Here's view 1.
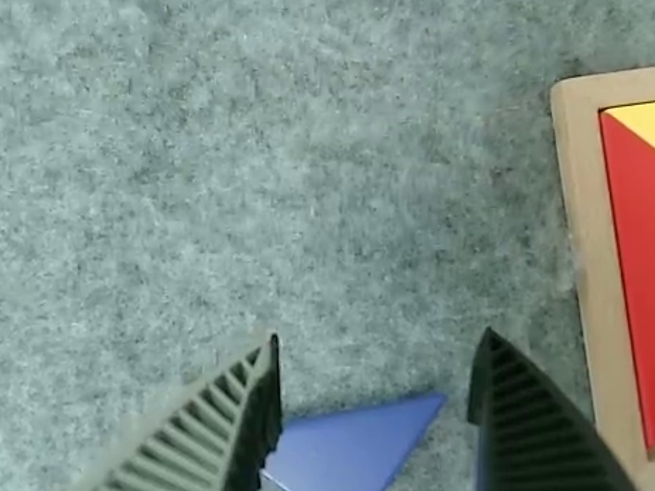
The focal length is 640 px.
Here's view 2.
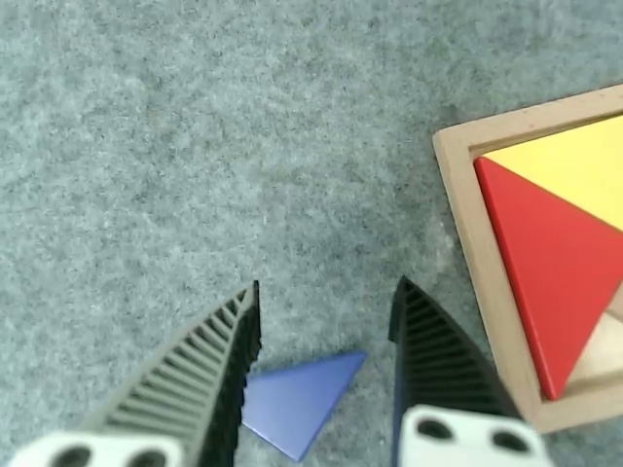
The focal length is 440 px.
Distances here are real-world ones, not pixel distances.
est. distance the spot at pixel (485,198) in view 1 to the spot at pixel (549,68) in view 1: 1.7 in
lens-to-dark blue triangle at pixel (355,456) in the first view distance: 7.1 in
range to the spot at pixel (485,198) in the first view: 7.6 in
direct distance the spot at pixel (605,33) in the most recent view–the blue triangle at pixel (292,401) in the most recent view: 8.0 in
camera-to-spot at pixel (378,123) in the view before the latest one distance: 7.7 in
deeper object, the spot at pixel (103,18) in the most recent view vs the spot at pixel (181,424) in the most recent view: the spot at pixel (103,18) in the most recent view
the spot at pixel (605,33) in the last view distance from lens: 7.4 in
